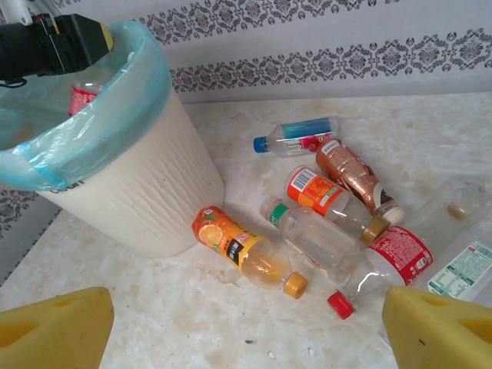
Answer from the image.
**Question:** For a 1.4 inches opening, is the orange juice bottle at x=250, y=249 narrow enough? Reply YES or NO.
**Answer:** NO.

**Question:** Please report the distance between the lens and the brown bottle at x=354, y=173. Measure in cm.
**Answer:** Approx. 44.5 centimetres.

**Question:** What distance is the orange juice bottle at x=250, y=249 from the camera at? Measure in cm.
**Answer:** Approx. 41.9 centimetres.

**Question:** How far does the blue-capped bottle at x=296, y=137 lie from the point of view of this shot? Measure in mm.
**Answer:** Approx. 537 millimetres.

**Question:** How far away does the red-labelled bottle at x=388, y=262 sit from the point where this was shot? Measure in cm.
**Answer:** Approx. 34.3 centimetres.

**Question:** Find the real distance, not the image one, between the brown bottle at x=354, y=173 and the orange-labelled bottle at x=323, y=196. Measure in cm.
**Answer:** Approx. 6.0 centimetres.

